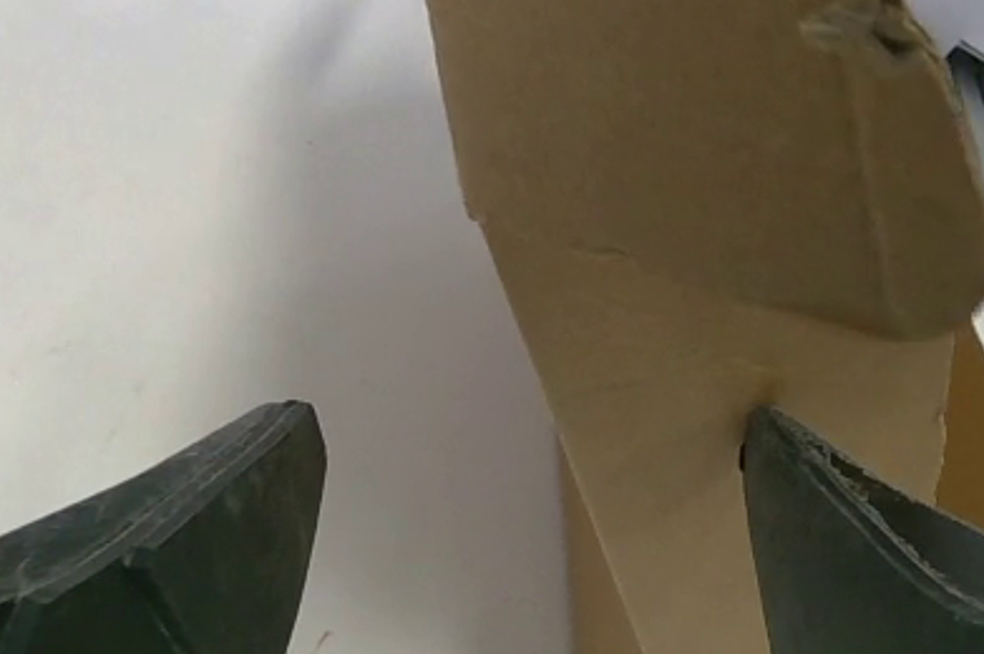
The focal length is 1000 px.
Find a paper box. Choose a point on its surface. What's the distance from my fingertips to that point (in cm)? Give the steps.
Where the fingertips would meet: at (519, 409), depth ≈ 15.0 cm
Paper box: at (726, 194), depth ≈ 11.9 cm
Forward = object depth − fingertip depth = 11.9 − 15.0 = -3.1 cm
Right of the fingertips ≈ 2.6 cm
Down from the fingertips ≈ -2.9 cm
Distance = √(forward² + right² + down²) = √((-3.1)² + 2.6² + (-2.9)²) = 5.0 cm
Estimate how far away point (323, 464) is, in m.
0.155
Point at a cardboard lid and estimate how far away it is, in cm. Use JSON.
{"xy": [695, 89], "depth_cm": 11.2}
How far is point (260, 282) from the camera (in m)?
0.355
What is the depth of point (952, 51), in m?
0.800
